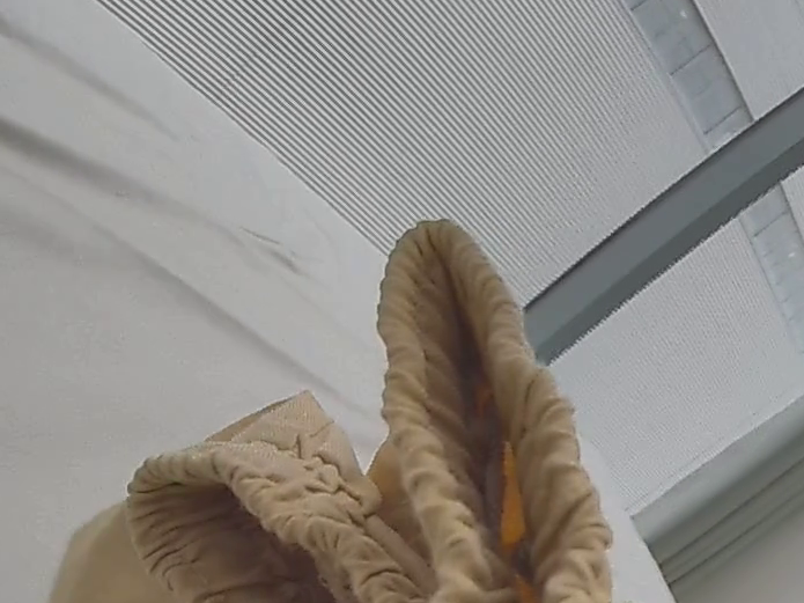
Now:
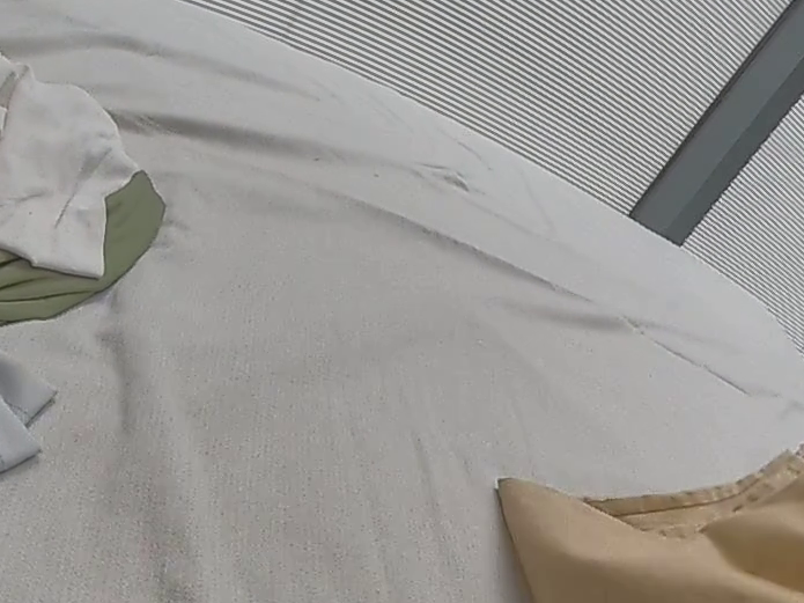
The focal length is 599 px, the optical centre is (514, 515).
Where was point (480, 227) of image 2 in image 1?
[284, 316]
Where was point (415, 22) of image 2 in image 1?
[319, 93]
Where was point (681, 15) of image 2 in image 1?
[583, 159]
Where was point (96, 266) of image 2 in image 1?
out of view
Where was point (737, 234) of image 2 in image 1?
[589, 379]
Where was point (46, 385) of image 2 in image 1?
out of view
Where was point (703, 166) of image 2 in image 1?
[568, 310]
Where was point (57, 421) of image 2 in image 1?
out of view
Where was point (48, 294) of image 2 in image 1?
out of view
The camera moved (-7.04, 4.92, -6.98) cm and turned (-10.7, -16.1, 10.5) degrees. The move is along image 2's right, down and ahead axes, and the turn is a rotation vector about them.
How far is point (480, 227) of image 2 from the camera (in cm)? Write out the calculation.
Same point in image 1: (284, 316)
Lens distortion: too large to triangulate
Estimated depth: about 59.7 cm
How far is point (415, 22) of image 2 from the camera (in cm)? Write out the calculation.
Same point in image 1: (319, 93)
Lens distortion: too large to triangulate
Estimated depth: about 94.2 cm
